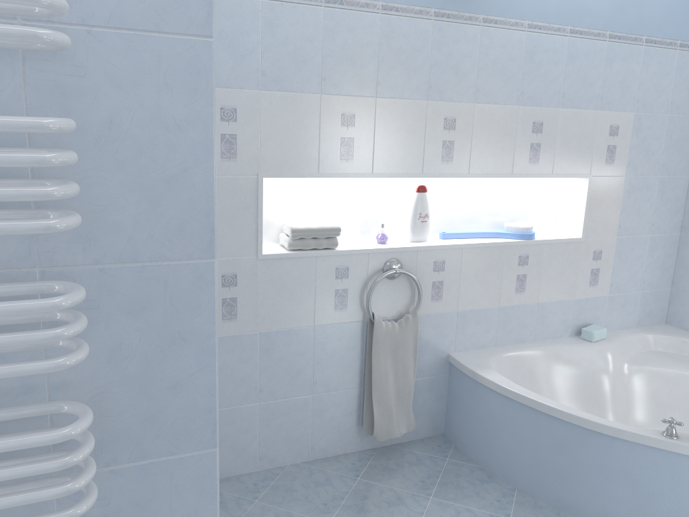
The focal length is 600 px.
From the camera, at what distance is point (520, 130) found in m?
2.88

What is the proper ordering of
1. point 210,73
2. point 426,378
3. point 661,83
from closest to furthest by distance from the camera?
1. point 210,73
2. point 426,378
3. point 661,83

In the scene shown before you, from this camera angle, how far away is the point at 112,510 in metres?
0.97

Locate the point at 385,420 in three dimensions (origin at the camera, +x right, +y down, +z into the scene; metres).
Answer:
(0.19, 0.76, 2.81)

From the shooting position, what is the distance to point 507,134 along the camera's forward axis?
2.85 m

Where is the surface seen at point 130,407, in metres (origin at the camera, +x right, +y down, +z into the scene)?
(-0.34, 0.24, 0.95)

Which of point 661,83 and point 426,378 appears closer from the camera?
point 426,378

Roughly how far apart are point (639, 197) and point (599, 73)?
29.5 inches

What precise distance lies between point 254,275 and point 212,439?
1.51 m

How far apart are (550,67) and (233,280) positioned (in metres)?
1.81

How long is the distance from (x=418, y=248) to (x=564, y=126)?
993 millimetres

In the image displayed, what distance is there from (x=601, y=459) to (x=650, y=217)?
1.59m

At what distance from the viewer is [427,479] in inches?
106

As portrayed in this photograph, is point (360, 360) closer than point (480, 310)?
Yes

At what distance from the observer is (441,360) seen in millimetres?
2986

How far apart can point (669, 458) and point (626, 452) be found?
144mm

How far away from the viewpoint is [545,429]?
251 cm

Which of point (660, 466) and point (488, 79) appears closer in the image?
point (660, 466)

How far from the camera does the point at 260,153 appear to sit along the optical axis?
2.39m

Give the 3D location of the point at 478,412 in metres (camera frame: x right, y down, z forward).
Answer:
(0.63, 0.72, 2.80)

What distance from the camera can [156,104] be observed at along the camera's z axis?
0.86 meters

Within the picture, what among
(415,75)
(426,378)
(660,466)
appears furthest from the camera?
(426,378)

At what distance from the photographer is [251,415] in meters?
2.63
